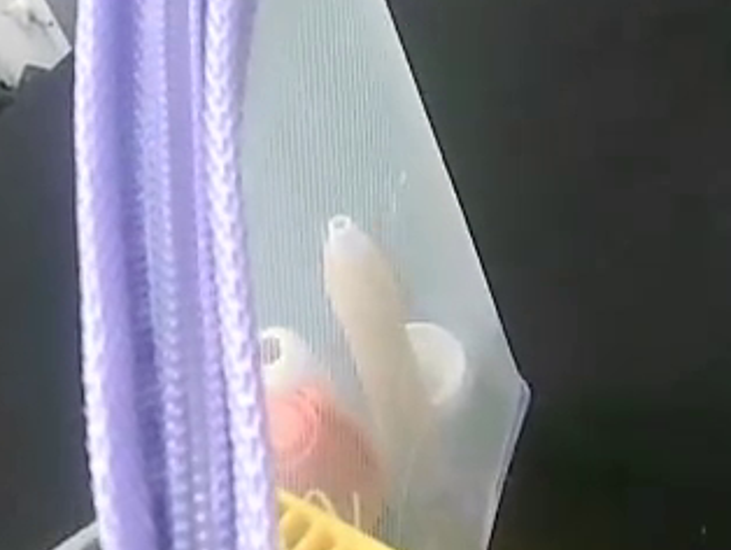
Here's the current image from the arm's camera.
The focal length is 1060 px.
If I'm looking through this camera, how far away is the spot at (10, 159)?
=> The spot at (10, 159) sits about 47.0 centimeters away.
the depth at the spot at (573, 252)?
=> 34.0 centimeters.
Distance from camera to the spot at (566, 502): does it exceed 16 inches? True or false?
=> false
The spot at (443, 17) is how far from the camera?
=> Somewhere near 43.9 centimeters.
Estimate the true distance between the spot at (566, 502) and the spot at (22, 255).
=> Looks like 24.9 centimeters.
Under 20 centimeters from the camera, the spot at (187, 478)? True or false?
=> true
